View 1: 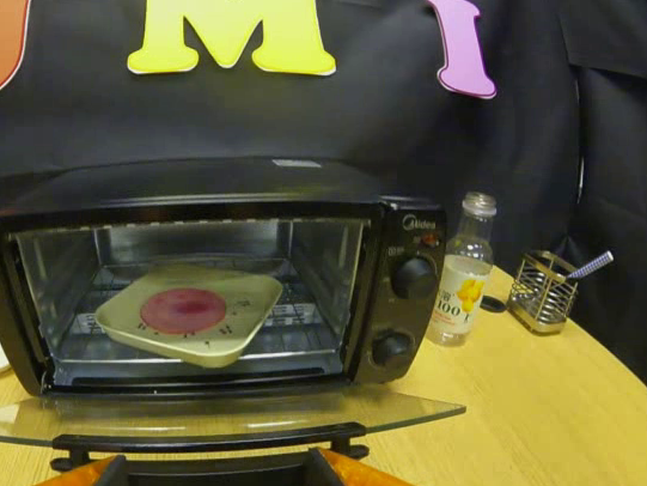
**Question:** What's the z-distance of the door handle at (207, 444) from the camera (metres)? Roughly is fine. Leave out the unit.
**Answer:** 0.13

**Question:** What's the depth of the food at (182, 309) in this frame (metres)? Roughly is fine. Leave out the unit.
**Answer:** 0.31

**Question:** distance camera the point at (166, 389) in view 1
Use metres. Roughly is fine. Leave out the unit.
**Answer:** 0.26

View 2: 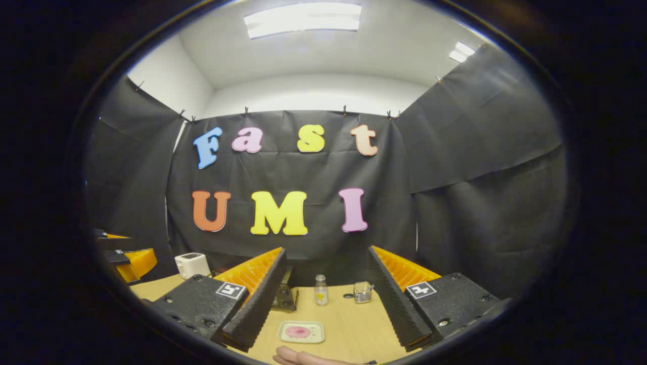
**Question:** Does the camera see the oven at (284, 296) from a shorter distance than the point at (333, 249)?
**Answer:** Yes.

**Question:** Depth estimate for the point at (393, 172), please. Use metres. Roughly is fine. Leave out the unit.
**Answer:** 1.10

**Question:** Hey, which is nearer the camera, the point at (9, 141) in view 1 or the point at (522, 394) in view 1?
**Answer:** point at (522, 394) in view 1

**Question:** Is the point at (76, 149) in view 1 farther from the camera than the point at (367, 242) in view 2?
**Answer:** No.

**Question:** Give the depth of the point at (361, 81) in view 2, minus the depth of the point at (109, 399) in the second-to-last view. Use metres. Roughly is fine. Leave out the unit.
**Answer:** 1.67

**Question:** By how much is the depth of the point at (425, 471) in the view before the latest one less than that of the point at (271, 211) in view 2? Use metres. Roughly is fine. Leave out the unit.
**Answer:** 0.72

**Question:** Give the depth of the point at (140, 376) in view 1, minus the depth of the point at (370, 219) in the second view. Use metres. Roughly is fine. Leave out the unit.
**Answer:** -0.73

